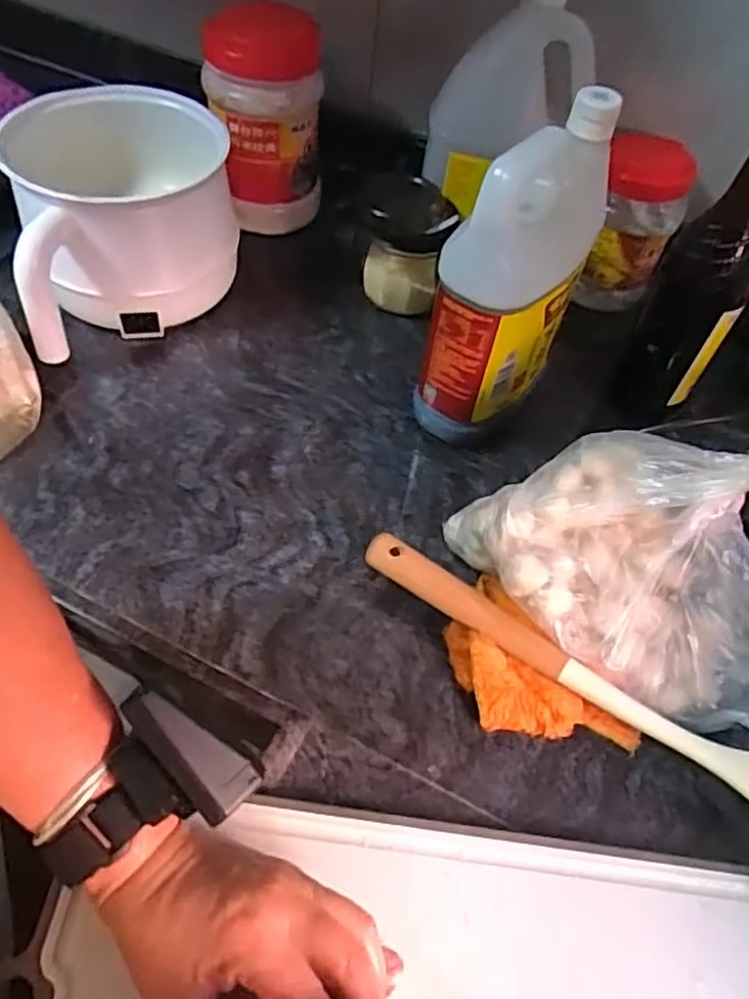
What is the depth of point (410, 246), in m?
0.60
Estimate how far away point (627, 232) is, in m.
0.59
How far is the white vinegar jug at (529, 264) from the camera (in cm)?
50.0
